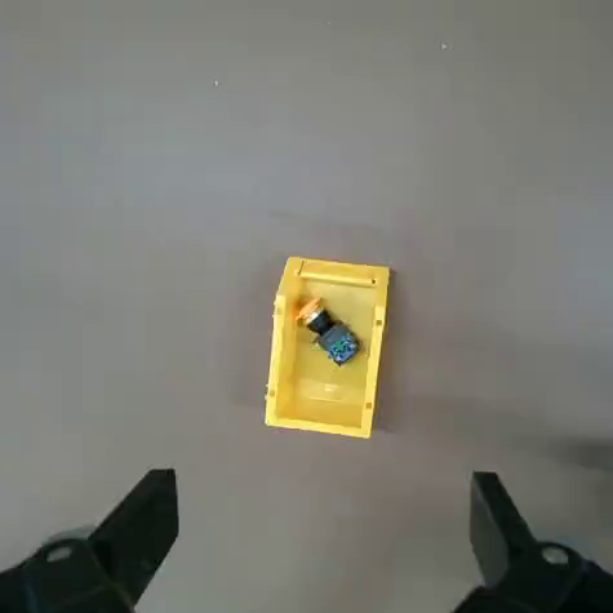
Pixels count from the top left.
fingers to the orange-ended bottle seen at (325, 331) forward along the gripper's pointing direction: 17 in
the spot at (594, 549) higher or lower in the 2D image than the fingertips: lower
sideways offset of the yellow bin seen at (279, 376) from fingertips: left: 3 in
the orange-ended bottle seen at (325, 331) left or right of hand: left
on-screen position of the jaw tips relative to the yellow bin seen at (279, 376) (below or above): below
